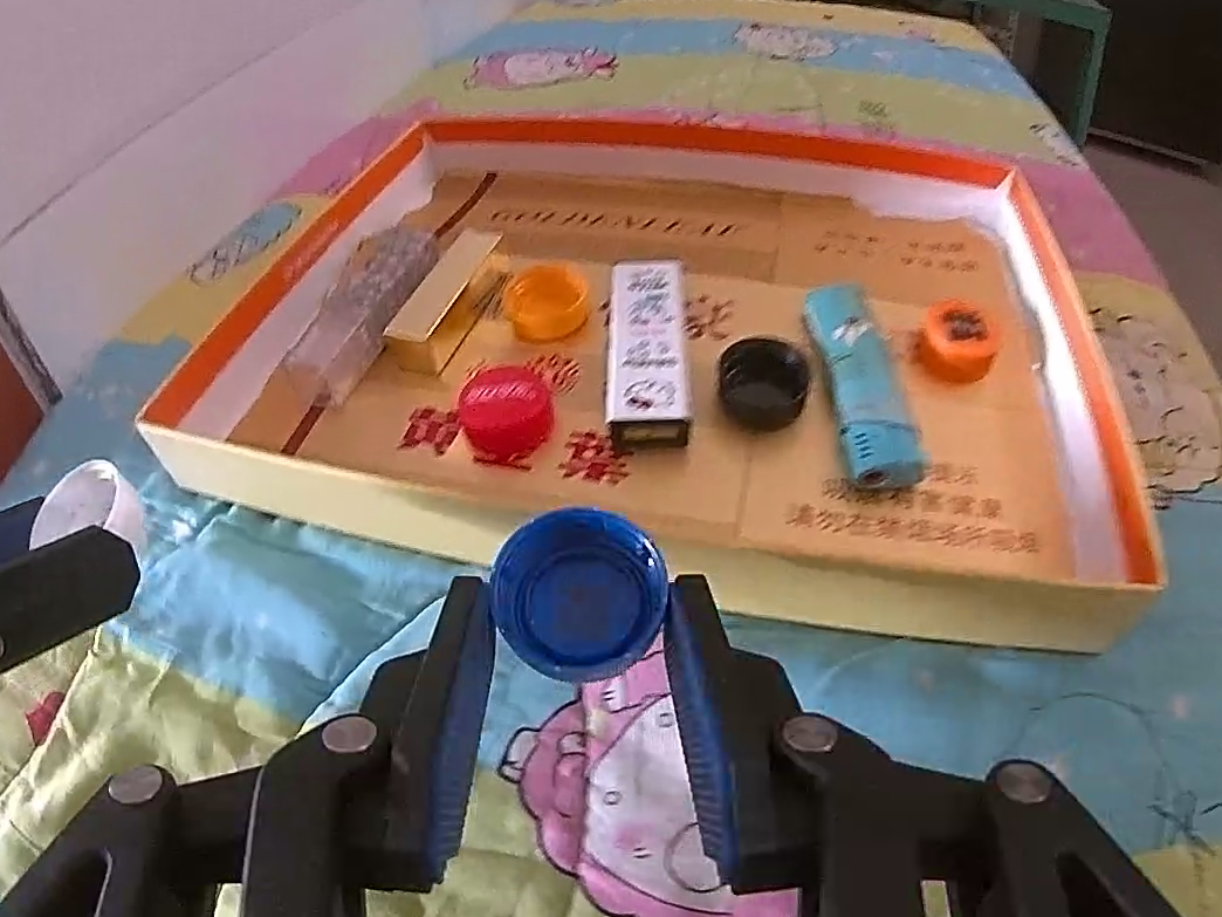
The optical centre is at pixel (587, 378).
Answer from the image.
quick one: x, y, z of the teal pack from the camera in cm? axes x right, y forward, z up.
[8.7, 21.3, 1.0]
